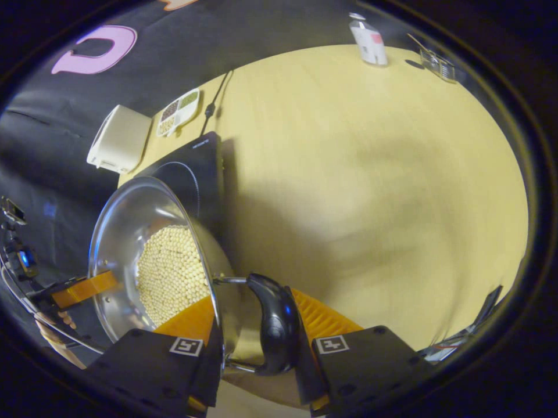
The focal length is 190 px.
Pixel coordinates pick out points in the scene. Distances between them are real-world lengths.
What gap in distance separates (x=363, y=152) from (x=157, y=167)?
1.216 ft

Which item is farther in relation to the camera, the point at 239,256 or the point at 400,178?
the point at 239,256

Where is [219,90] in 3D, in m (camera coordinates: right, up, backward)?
(-0.133, 0.333, -0.352)

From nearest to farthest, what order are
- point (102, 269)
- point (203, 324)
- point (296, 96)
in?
1. point (203, 324)
2. point (102, 269)
3. point (296, 96)

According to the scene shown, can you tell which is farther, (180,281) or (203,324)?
(180,281)

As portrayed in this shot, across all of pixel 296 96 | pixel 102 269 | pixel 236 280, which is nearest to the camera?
pixel 236 280

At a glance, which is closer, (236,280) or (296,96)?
(236,280)

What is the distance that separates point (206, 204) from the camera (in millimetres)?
255

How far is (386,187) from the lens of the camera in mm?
217

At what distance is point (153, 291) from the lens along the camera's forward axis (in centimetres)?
19.6

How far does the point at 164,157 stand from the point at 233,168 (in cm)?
15.2

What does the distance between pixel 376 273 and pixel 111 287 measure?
39.0 cm

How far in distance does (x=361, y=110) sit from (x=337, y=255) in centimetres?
25.9

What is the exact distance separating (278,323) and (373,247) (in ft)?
0.568

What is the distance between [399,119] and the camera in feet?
0.724

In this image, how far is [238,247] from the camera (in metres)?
0.281

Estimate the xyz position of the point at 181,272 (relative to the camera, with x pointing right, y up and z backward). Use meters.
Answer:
(-0.116, -0.087, -0.189)

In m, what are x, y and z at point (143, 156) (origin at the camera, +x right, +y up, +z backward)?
(-0.405, 0.189, -0.438)

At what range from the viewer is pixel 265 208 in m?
0.275

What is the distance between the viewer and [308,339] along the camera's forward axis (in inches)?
2.85

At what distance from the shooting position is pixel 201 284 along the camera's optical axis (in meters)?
0.175

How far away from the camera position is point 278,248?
25.6 cm

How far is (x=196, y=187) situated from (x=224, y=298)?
0.687 ft
